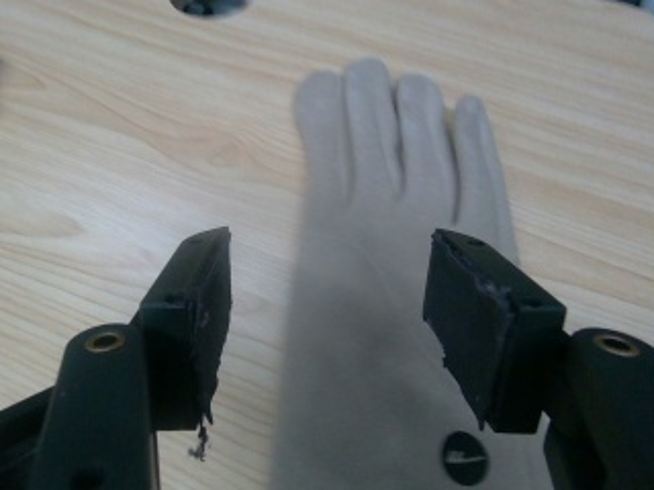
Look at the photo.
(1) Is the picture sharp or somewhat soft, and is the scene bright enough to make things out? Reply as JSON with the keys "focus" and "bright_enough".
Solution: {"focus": "somewhat soft", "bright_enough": true}
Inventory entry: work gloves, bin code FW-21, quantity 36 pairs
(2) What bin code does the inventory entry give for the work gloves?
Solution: FW-21
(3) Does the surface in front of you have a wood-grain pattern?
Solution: Yes, it does.
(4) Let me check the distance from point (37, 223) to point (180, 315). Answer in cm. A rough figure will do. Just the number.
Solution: 15
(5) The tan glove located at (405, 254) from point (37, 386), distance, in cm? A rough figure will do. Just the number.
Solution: 14
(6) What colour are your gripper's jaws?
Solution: Black
